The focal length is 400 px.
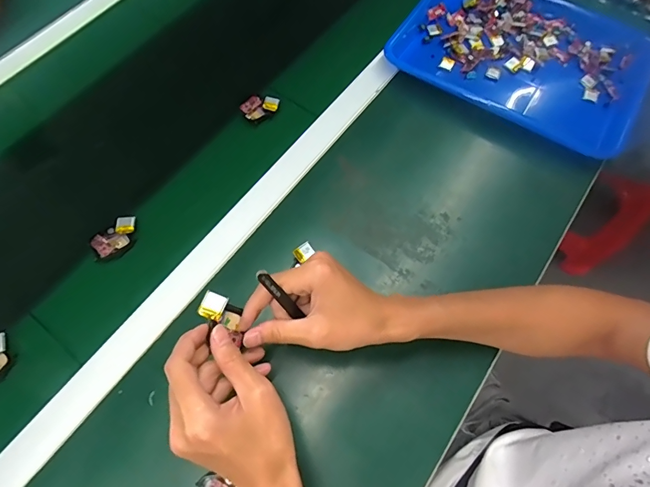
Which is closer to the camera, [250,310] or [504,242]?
[250,310]

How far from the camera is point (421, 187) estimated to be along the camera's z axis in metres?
0.496

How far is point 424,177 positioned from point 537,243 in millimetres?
154

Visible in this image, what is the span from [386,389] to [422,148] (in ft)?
1.000

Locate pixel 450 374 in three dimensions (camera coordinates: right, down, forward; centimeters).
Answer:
(12.8, 13.3, 40.3)

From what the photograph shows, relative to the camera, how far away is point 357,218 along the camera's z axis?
476 mm

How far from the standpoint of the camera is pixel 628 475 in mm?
279

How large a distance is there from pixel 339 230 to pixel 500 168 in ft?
0.771

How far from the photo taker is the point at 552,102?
53.8 cm

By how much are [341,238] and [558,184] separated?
0.958 ft

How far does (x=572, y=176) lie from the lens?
50.6cm

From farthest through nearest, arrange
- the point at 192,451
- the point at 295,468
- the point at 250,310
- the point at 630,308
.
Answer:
the point at 630,308 > the point at 250,310 > the point at 295,468 > the point at 192,451

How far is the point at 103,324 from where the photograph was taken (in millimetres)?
435

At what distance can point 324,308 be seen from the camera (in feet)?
1.094

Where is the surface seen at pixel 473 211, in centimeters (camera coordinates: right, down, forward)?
(18.2, -4.0, 48.8)

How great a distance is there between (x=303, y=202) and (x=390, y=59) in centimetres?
25.1

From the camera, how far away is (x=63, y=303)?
1.441 feet

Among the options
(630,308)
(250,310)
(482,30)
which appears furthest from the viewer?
(482,30)

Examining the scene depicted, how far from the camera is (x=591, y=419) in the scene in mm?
1051

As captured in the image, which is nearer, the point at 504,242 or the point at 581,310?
the point at 581,310

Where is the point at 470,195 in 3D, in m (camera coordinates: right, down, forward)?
(0.182, -0.060, 0.497)

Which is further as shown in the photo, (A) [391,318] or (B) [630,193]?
(B) [630,193]

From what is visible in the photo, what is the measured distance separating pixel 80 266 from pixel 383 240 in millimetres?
350
